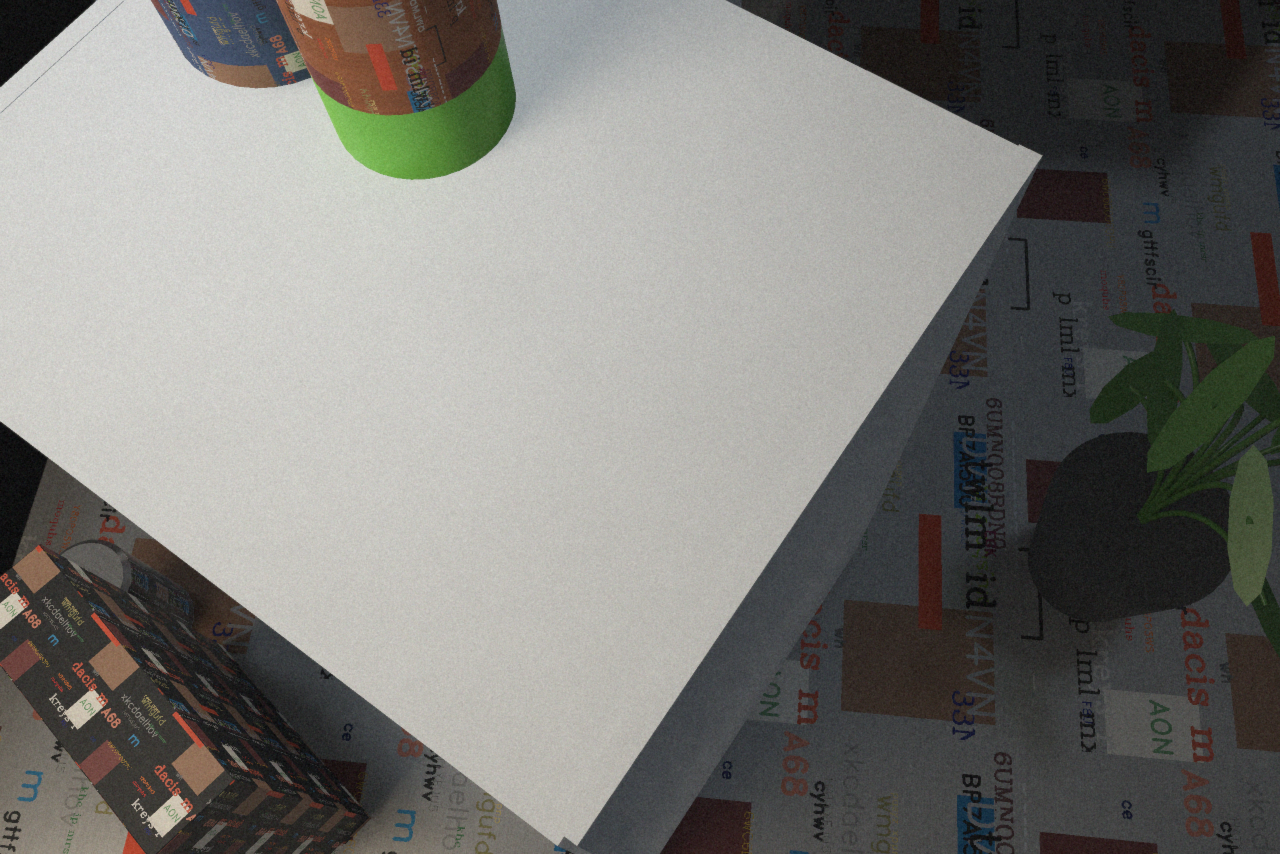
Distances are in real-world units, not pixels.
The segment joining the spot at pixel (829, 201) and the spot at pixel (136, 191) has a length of 27.8 cm.
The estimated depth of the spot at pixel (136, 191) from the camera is 45.3 cm.
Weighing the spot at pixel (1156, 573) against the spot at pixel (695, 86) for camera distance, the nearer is the spot at pixel (695, 86).
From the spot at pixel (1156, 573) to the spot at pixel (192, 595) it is 75.3 cm.
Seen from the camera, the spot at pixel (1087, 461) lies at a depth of 82.3 cm.
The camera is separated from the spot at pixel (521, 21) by 48.0 cm.
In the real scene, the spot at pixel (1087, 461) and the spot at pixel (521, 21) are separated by 54.9 cm, point to point.
